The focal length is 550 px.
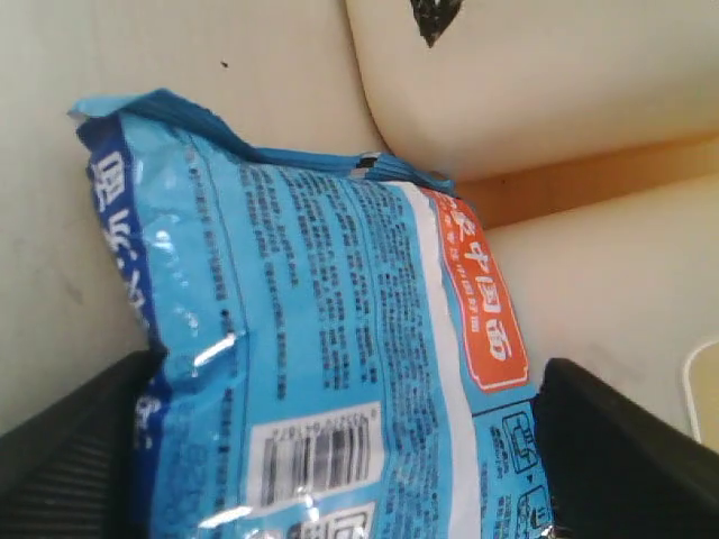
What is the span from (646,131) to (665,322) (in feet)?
0.214

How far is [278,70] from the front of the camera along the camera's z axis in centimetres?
18.8

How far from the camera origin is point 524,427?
0.516 ft

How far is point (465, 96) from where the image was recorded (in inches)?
7.78

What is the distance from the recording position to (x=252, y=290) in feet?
0.364

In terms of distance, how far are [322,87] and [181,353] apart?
13.2 centimetres

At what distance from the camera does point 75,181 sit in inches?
4.85

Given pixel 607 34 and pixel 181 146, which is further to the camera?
pixel 607 34

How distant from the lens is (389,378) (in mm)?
128

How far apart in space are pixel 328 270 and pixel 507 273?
0.102 m

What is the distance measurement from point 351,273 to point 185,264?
1.46 inches

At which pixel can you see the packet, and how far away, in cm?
(338, 326), 12.1 cm

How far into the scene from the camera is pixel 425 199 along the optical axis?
15.8 cm

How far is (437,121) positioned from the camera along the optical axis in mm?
209

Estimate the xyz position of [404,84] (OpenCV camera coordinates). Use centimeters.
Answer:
(1.8, -6.1, 20.9)

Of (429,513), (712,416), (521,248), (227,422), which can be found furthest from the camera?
(521,248)

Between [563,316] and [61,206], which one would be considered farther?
[563,316]

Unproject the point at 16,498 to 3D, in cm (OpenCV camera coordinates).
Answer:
(-4.3, 3.2, 7.0)
